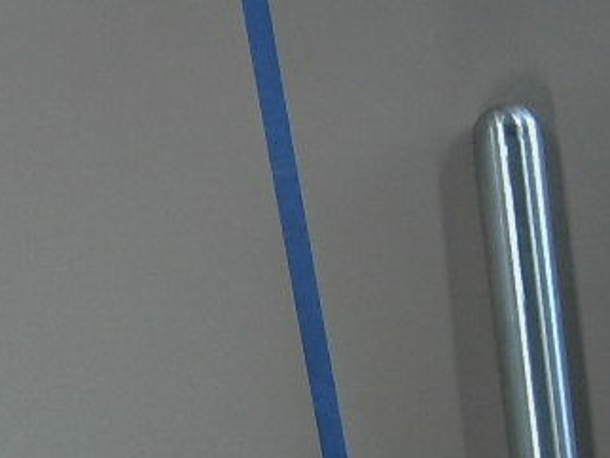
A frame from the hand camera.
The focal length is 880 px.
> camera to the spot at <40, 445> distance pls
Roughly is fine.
14 in, roughly.
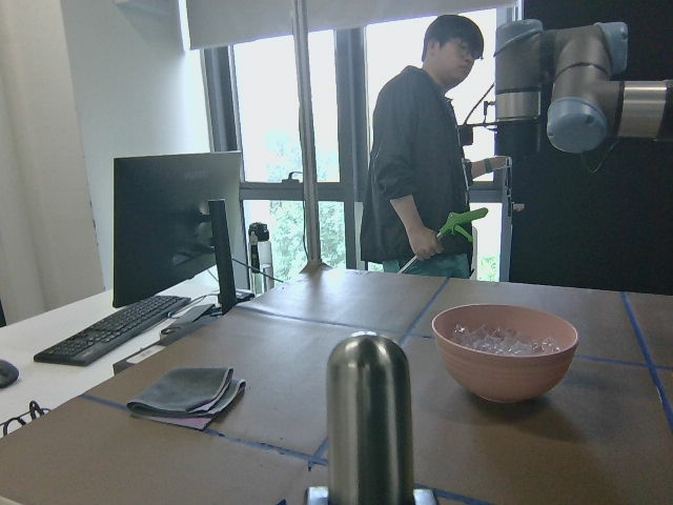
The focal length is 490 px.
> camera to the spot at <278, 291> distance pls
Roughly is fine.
45 in, roughly.
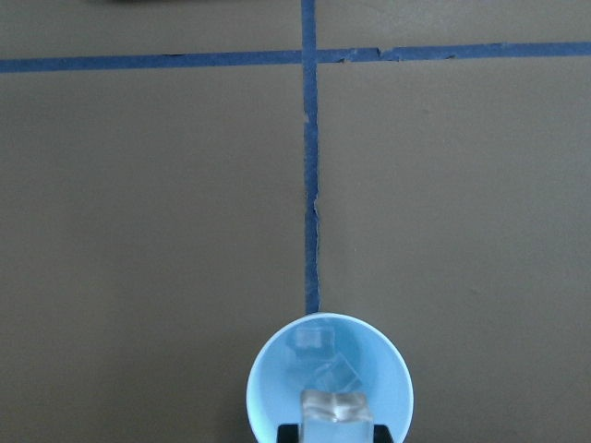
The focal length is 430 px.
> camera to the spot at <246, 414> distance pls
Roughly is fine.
11 in, roughly.
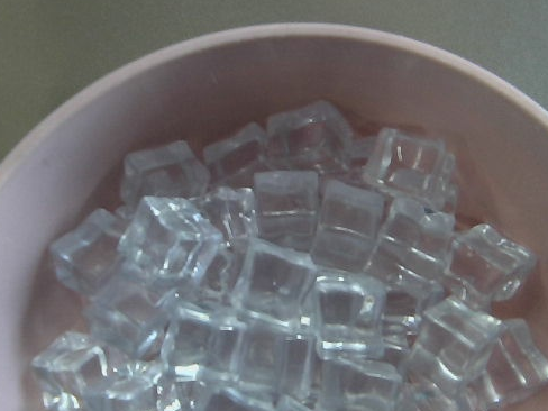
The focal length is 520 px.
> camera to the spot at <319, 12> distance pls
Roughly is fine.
9 in, roughly.
